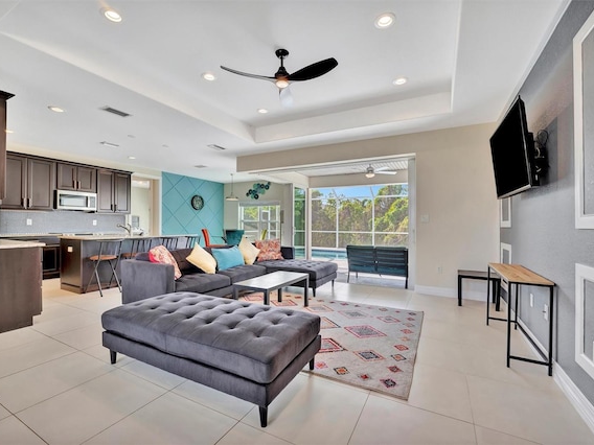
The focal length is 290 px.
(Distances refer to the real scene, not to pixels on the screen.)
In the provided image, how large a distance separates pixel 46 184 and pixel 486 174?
828 cm

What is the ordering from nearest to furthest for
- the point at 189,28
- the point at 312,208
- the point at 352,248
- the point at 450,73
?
the point at 189,28
the point at 450,73
the point at 352,248
the point at 312,208

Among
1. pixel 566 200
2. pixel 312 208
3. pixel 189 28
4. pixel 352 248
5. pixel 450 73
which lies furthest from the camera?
pixel 312 208

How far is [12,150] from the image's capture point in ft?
18.6

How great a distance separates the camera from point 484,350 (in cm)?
260

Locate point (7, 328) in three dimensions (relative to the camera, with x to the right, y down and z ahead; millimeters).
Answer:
(-3060, 1125, 3128)

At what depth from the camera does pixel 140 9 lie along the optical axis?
2.41 metres

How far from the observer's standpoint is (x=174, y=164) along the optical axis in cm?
737

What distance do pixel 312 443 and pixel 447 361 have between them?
1476 millimetres

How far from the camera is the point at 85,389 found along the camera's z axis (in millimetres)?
2003

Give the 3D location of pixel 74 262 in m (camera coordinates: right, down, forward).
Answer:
(-3.70, 0.67, 4.90)

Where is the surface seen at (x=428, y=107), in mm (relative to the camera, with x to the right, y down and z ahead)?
(1868, -1641, 4052)

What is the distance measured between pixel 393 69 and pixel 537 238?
2.33 m

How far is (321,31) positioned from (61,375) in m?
3.56

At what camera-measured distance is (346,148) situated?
5.40 meters

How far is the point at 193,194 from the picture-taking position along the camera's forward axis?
9.44m

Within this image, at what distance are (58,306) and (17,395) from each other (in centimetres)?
251

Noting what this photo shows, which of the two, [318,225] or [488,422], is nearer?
[488,422]

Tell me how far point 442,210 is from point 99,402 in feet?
15.6

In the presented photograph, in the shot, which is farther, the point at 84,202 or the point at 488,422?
the point at 84,202

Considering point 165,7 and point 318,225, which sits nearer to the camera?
point 165,7

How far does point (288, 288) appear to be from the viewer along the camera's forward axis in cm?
516

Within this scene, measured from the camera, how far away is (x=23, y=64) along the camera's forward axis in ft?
9.28
